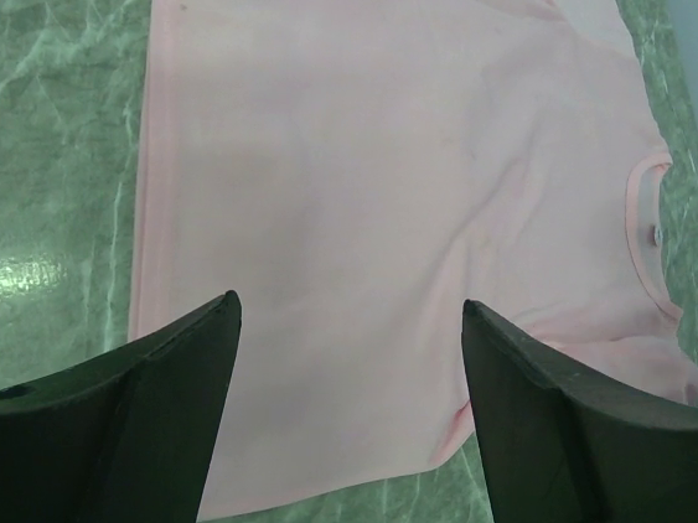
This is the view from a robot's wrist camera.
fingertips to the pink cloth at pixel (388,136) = 26 cm
